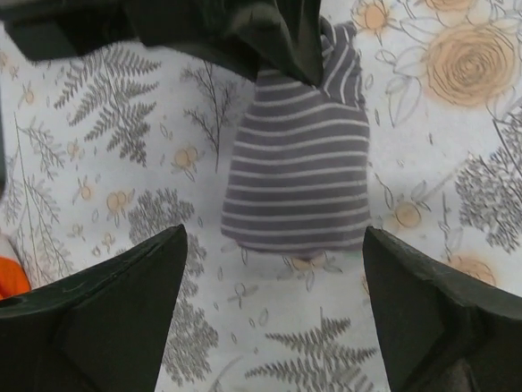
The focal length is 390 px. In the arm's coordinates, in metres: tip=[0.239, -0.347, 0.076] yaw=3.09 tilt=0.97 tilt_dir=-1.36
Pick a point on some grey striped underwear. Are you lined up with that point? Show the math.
Grey striped underwear: pixel (295, 204)
Spot straight below the gripper: (299, 233)
Offset right in the image ~ -0.001 m
Offset up in the image ~ 0.013 m
Image right, in the arm's axes = (cos(yaw), sin(yaw)) = (cos(3.09), sin(3.09)) = (-0.999, 0.052)
Image up, in the arm's axes = (-sin(yaw), cos(yaw)) = (-0.052, -0.999)
Move = offset right * image right + offset up * image up = -0.001 * (-0.999, 0.052) + 0.013 * (-0.052, -0.999) = (0.000, -0.013) m
New position = tip + move = (0.239, -0.347) + (0.000, -0.013) = (0.239, -0.360) m
Distance to move = sqrt(0.000**2 + (-0.013)**2) = 0.013 m
Lined up (within 0.02 m)? 0.013 < 0.02, so yes
